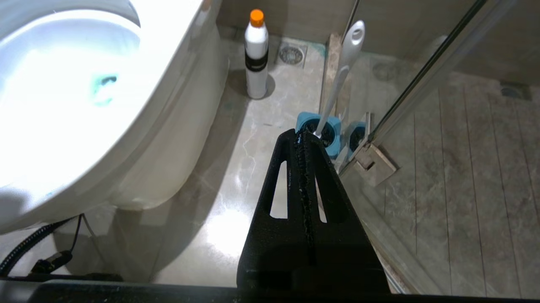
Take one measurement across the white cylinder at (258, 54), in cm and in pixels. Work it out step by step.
Actual size ≈ 5.5 cm
Opposite edges: (245, 54), (267, 54)
Apparent size = 267 − 245 = 22 px
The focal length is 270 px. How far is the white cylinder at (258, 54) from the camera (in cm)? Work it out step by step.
Depth = focal length × actual size ÷ apparent size = 270 × 5.5 ÷ 22 = 67.5 cm
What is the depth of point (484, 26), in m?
0.22
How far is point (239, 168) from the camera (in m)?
0.75
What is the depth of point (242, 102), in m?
0.84
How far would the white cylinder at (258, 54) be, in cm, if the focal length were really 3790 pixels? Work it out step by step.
Depth = focal length × actual size ÷ apparent size = 3790 × 5.5 ÷ 22 = 947.5 cm
